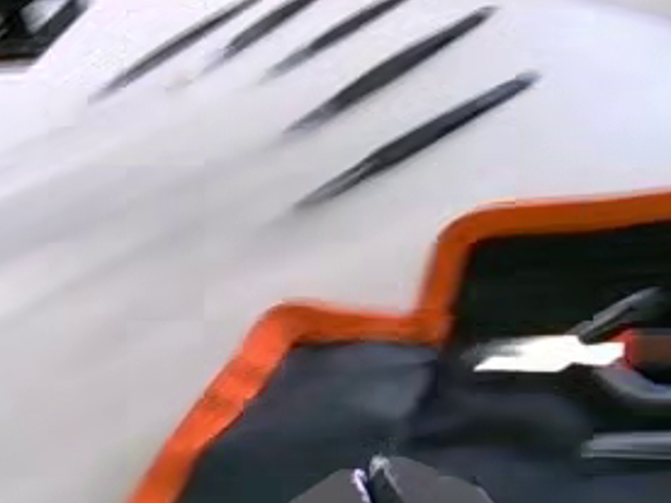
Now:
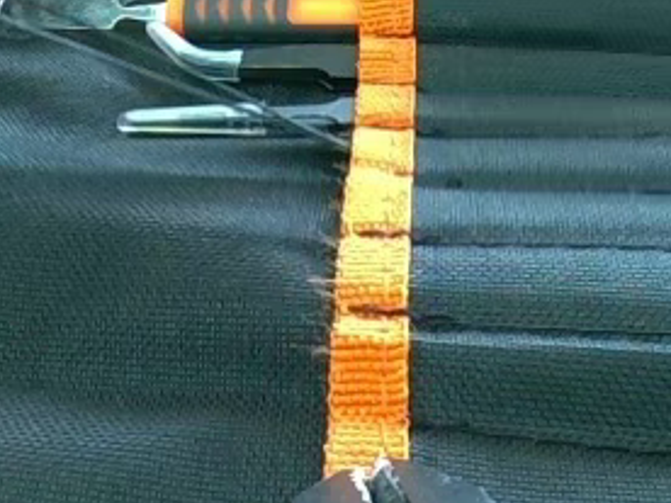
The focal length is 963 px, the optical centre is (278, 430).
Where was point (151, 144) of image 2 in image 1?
[621, 488]
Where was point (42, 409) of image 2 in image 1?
out of view
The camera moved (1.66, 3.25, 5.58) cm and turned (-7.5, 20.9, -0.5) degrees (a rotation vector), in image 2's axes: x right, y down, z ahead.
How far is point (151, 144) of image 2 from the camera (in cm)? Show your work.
Match in image 1: (621, 488)
Lens distortion: small
Without the rotation = (621, 488) rotated by (7.5, -20.9, 0.5) degrees = (256, 362)
Shift in y = 362 − 144 = 218 px
Pixels from centre = 362 − 430 = -68 px
Depth = (focal length × move down − pixels from centre × move ahead) / shift = (963 × 3.25 − (-68) × 5.58) / 218 = (3129.75 − (-379.44)) / 218 = 3509.19 / 218 = 16.1 cm
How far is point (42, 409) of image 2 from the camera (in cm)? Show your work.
Match in image 1: out of view, so can't triangulate
Depth ≈ 12.7 cm
